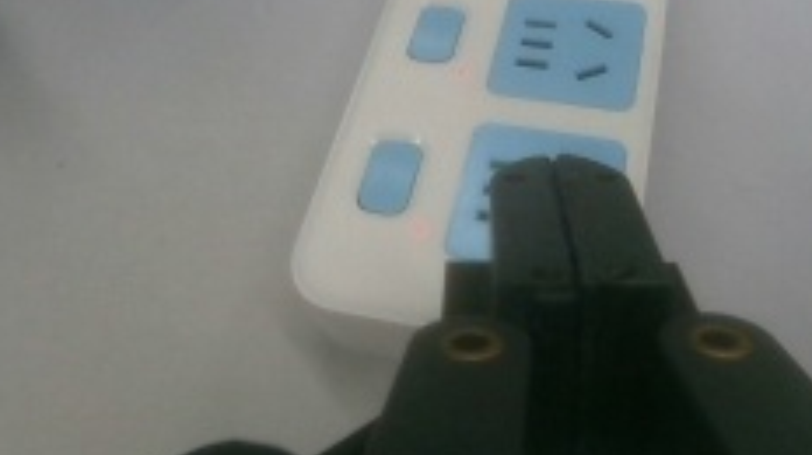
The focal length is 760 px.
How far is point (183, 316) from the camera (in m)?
0.184
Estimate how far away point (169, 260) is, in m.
0.192
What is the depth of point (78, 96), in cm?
22.2
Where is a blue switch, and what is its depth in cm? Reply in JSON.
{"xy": [397, 159], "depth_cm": 16.9}
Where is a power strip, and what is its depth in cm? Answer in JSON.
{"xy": [516, 54], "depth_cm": 18.2}
